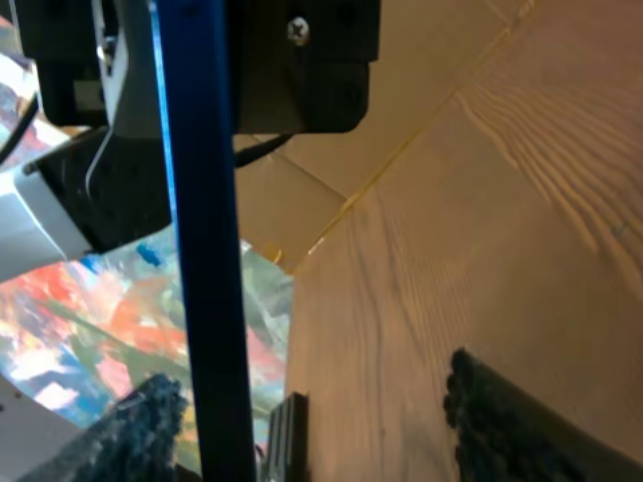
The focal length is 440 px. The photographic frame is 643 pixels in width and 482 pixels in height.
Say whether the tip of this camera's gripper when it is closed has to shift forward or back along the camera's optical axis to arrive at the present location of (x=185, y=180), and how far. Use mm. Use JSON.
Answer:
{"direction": "back", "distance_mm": 40}

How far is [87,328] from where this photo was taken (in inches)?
41.71

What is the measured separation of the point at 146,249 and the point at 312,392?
21.31 inches

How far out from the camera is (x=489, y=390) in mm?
79

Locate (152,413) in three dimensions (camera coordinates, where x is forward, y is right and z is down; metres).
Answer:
(0.085, -0.034, 0.035)

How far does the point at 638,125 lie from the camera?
374mm

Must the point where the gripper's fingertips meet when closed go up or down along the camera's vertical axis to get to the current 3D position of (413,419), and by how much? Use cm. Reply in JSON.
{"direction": "down", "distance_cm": 13.2}

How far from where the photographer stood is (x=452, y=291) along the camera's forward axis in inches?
18.09

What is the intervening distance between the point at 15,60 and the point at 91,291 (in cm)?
51.0

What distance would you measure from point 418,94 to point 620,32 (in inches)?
12.03

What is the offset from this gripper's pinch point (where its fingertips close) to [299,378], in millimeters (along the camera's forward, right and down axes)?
(547, -28, 168)

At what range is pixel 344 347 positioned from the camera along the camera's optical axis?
0.580m

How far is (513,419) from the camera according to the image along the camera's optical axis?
0.230 ft

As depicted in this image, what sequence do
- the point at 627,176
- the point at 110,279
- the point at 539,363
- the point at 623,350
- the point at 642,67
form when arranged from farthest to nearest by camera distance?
the point at 110,279 → the point at 642,67 → the point at 627,176 → the point at 539,363 → the point at 623,350

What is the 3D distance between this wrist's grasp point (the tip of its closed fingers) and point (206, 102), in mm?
67

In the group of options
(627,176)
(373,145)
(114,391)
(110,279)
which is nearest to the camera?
(627,176)

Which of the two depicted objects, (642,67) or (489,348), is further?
(642,67)

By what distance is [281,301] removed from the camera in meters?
1.010

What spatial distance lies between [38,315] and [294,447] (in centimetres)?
85.1

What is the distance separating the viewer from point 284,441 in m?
0.543

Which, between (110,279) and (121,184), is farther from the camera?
(110,279)

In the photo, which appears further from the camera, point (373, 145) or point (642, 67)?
point (373, 145)

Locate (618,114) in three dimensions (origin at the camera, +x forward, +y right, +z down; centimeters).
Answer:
(39.9, 26.3, -11.3)

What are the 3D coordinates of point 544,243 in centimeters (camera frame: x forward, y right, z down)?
(39.1, 19.5, 0.2)

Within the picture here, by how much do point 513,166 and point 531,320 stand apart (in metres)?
0.195

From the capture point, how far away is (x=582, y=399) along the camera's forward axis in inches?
11.54

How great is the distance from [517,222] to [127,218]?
36.2 centimetres
